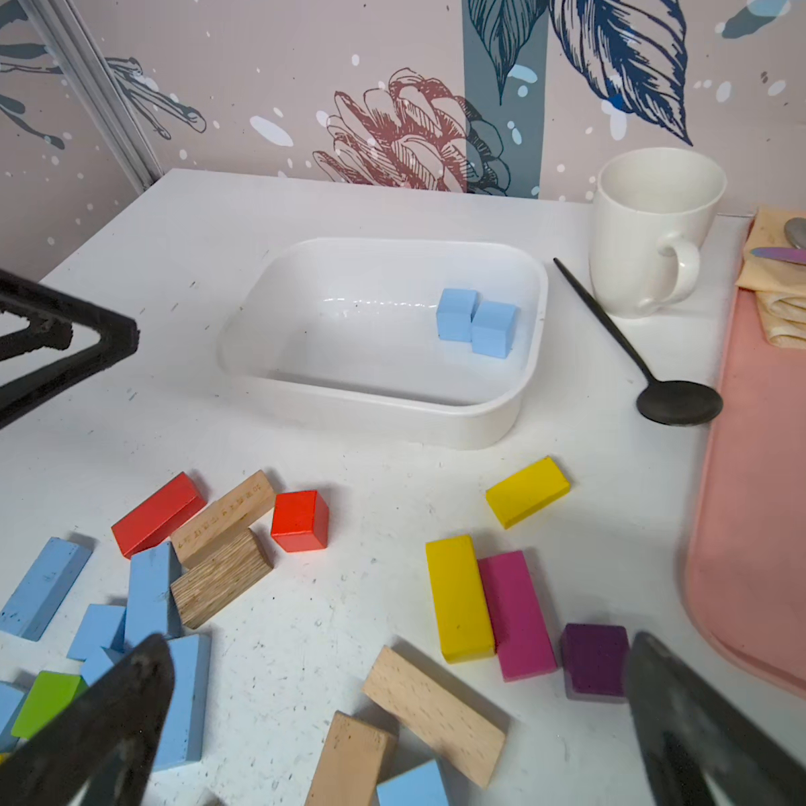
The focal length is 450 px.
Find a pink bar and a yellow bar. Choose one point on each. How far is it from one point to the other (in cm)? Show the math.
Pink bar: pixel (526, 653), depth ≈ 24.2 cm
Yellow bar: pixel (450, 555), depth ≈ 26.6 cm
Gap across the image ≈ 5.6 cm
Depth gap = 26.6 − 24.2 = 2.4 cm
Total distance = √(gap across the image² + depth gap²) = √(5.6² + 2.4²) = 6.1 cm
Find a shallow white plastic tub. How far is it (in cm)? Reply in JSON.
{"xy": [333, 354], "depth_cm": 41.6}
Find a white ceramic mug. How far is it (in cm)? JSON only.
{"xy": [660, 189], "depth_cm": 35.1}
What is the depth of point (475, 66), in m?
0.471
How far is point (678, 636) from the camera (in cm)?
24.8
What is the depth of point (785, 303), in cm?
34.2
